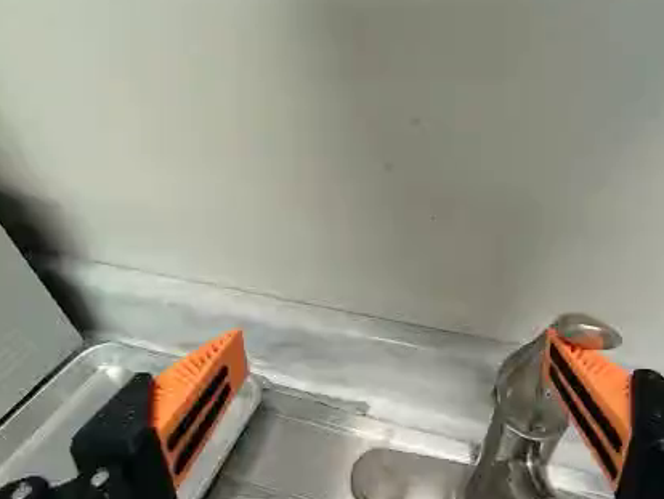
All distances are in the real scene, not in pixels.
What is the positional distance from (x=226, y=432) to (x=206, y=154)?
27.3 centimetres

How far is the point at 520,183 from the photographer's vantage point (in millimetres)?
254

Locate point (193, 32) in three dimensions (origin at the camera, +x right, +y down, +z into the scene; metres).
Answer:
(-0.096, -0.153, 0.286)

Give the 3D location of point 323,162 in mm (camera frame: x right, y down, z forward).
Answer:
(-6, -68, 307)

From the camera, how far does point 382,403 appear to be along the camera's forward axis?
41.3cm

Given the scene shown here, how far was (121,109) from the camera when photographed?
354 millimetres

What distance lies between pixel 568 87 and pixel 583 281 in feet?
0.500

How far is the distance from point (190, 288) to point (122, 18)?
0.870 feet

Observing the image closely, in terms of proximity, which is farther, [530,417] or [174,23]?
[174,23]

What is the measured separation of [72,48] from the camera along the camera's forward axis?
13.21 inches

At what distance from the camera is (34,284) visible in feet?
1.441

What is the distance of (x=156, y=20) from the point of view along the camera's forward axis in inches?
11.49

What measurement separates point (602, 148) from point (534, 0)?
98mm

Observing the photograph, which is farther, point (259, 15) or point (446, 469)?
point (446, 469)

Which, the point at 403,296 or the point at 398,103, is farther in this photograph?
the point at 403,296

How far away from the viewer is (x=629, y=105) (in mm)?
201

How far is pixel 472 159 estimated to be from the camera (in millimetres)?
258
